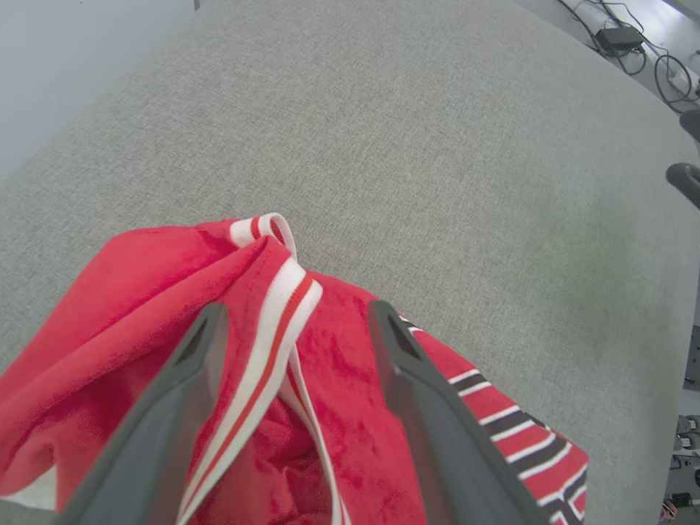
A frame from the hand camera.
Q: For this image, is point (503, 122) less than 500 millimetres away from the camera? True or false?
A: True.
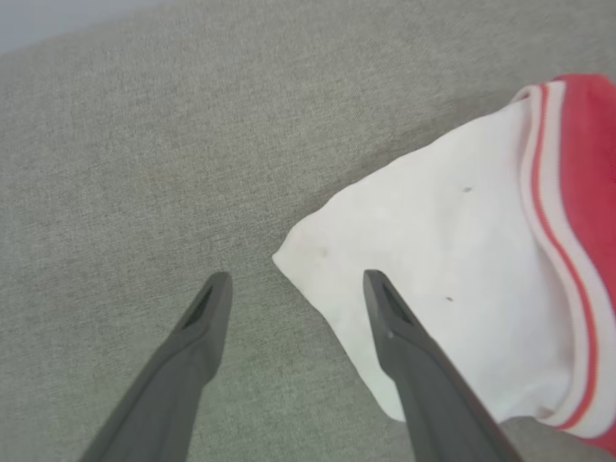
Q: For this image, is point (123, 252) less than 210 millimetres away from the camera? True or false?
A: True.
